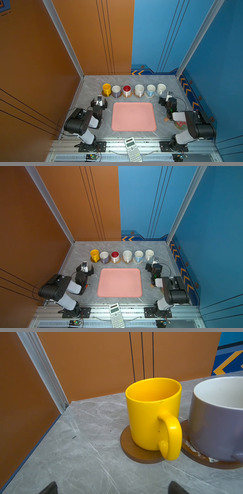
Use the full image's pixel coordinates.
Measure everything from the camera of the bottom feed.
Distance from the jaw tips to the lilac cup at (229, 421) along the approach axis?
2 in
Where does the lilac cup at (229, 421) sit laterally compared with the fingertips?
Right 5 in
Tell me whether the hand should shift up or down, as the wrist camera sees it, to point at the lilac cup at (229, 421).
Up
